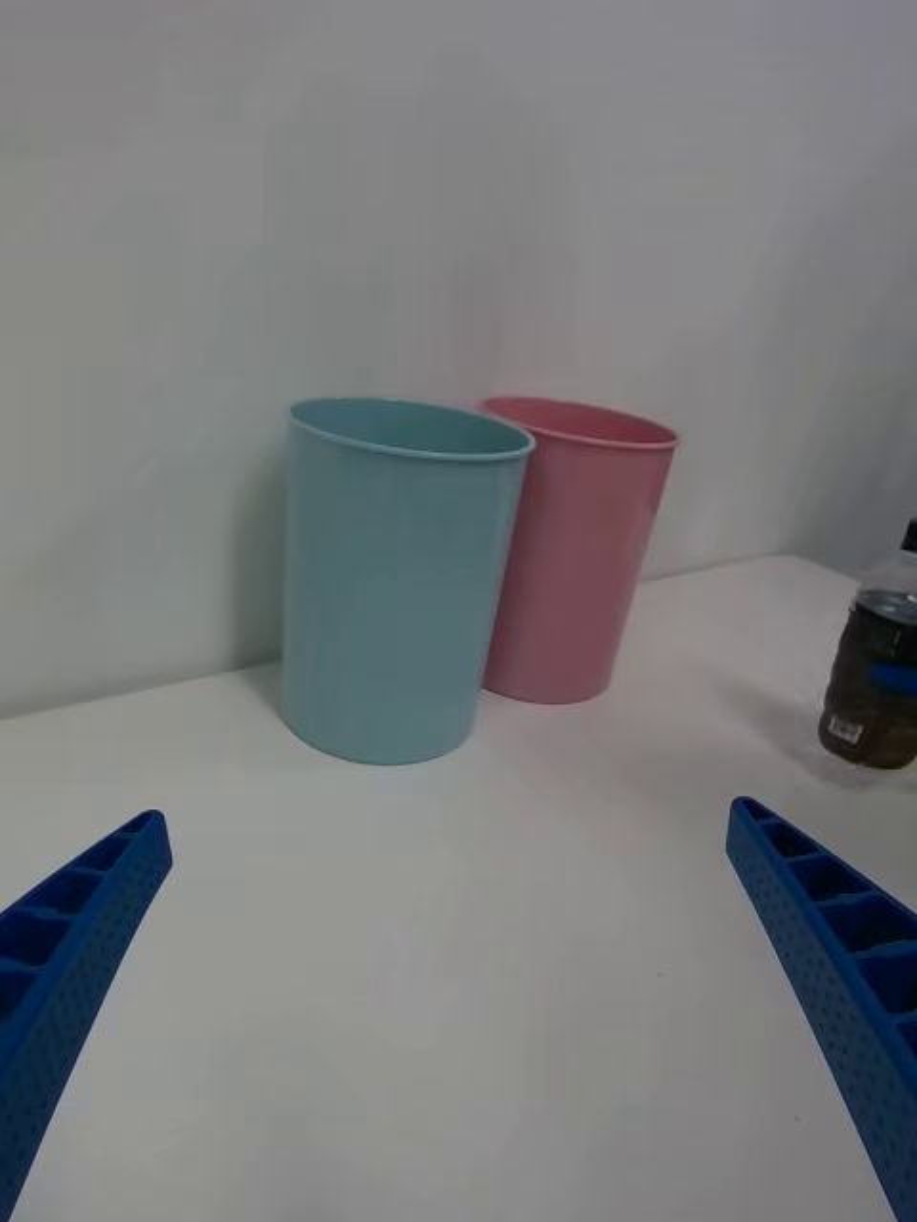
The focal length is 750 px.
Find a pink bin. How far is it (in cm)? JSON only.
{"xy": [591, 499], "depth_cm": 53.4}
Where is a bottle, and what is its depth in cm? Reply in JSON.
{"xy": [870, 701], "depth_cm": 53.7}
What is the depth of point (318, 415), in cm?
51.6
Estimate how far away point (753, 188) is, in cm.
73.3
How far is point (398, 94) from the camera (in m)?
0.498
